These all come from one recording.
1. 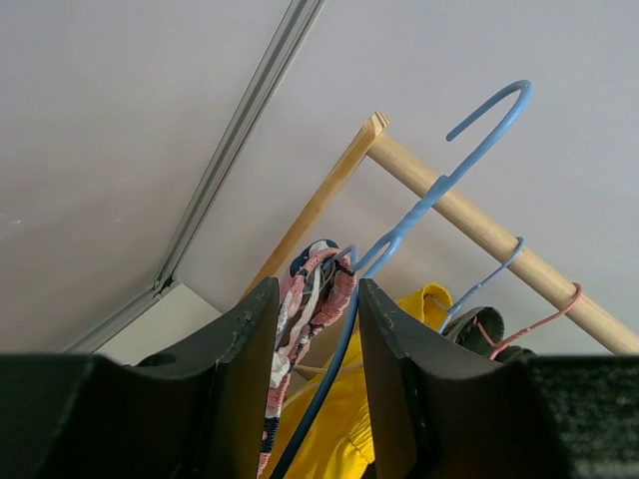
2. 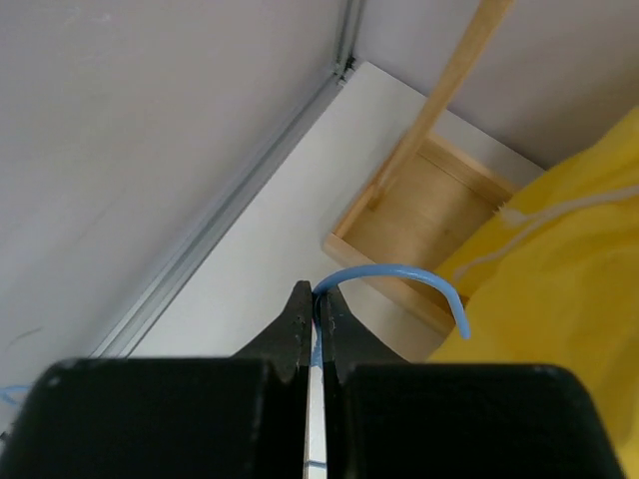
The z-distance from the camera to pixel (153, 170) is 42.2 centimeters.
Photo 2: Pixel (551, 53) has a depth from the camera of 49.1 centimeters.
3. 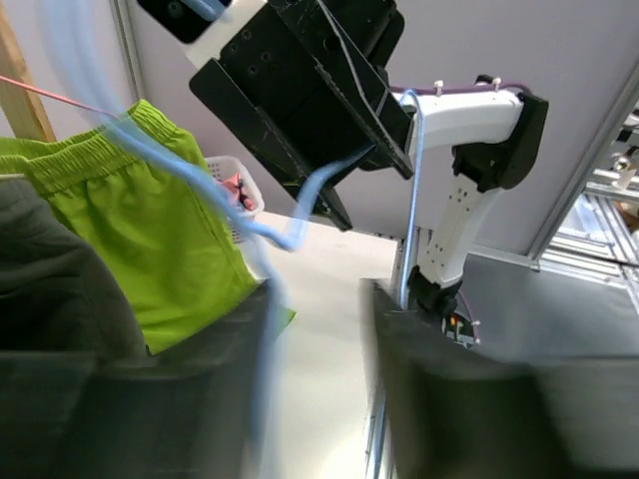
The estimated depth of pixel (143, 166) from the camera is 47.4 centimeters.
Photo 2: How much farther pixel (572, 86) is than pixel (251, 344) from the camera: 42.2 centimeters.
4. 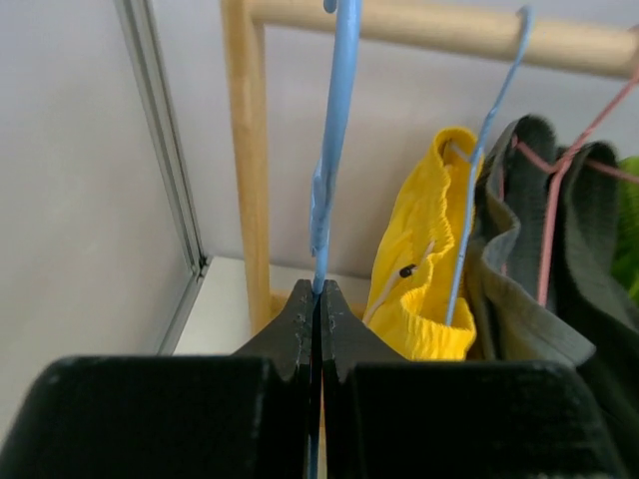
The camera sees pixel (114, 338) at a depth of 58.8 centimeters.
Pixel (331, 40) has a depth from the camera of 48.6 centimeters.
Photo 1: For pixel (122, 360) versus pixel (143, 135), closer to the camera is pixel (143, 135).
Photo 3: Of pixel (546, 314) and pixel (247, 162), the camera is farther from pixel (247, 162).
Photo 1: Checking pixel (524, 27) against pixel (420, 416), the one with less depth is pixel (420, 416).
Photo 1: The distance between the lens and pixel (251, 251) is 79.5 centimeters.
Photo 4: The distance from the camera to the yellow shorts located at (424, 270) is 32.0 centimeters.
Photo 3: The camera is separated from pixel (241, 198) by 93.1 centimeters.
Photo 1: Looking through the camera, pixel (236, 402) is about 7.7 centimeters away.
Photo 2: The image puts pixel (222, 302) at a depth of 55.0 centimeters.
